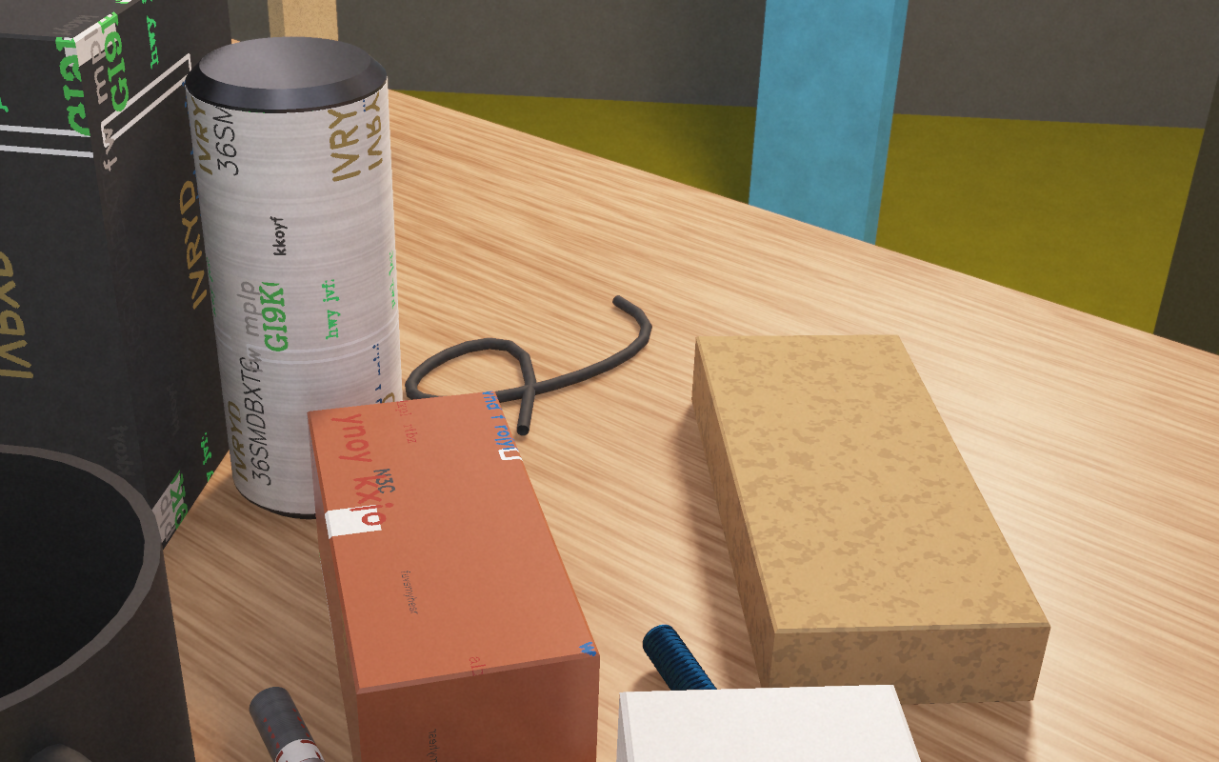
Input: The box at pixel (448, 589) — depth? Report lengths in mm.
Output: about 326 millimeters
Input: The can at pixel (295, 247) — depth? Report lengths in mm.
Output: about 381 millimeters
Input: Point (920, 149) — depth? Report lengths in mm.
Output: about 3360 millimeters
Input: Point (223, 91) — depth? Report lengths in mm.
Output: about 365 millimeters
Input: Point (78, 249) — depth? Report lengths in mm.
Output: about 362 millimeters
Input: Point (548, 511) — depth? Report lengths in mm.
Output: about 438 millimeters
